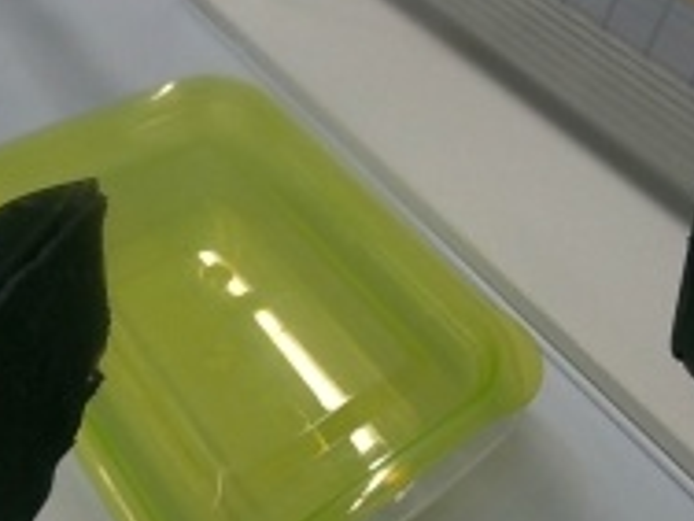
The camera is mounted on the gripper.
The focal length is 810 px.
Q1. camera to the point at [426, 389] distance pls
A1. 25.4 cm

Q2. What distance separates the point at [400, 208] from the point at [278, 9]?
A2. 12.3 cm

Q3. I'm trying to figure out how much farther back the container at [252, 323] is than the point at [149, 474]. Any idea? Don't guess: give null if it isn't shown.
A3. 3.7 cm

